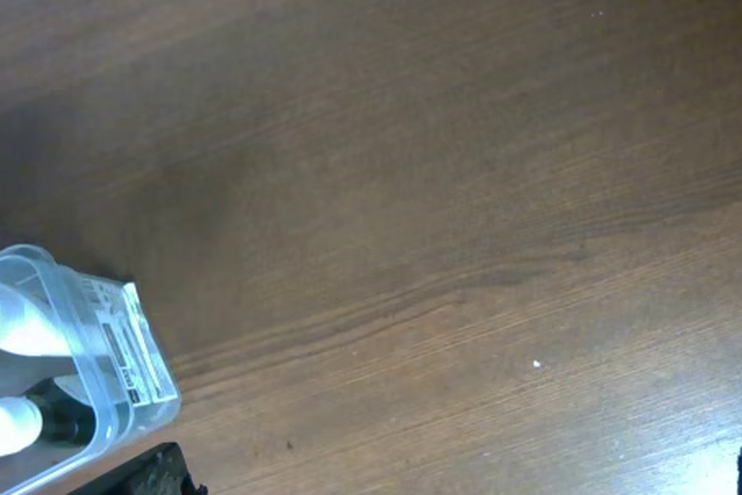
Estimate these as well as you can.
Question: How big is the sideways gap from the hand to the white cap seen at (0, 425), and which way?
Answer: Left 23.7 cm.

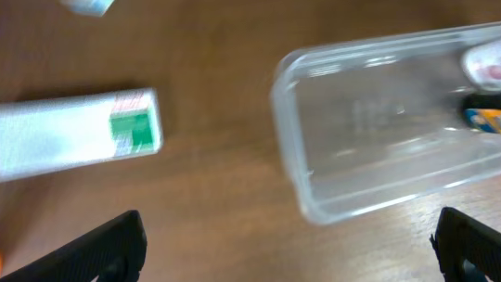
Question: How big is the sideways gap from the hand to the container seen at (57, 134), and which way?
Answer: Left 19.4 cm.

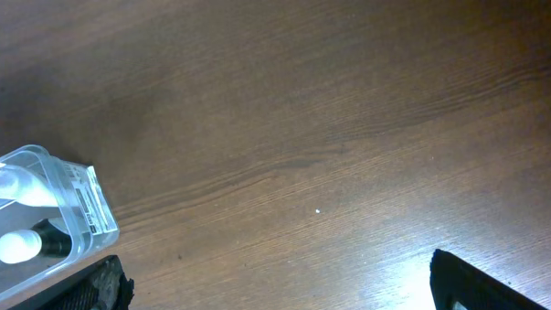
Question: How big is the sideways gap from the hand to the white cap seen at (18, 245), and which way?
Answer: Left 23.7 cm.

